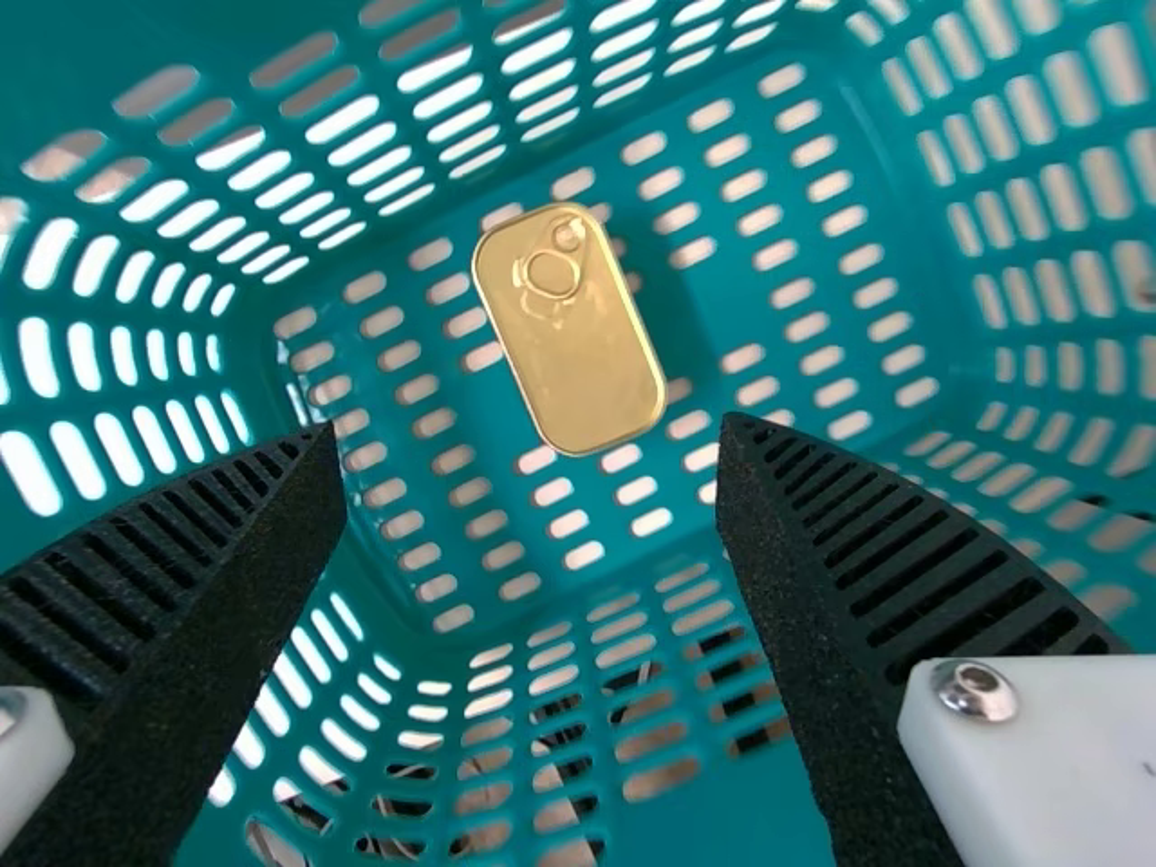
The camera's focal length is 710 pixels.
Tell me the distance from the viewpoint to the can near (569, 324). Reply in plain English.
The distance between the lens and the can near (569, 324) is 28.9 centimeters.
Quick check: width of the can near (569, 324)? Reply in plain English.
The real width of the can near (569, 324) is roughly 5.7 centimeters.
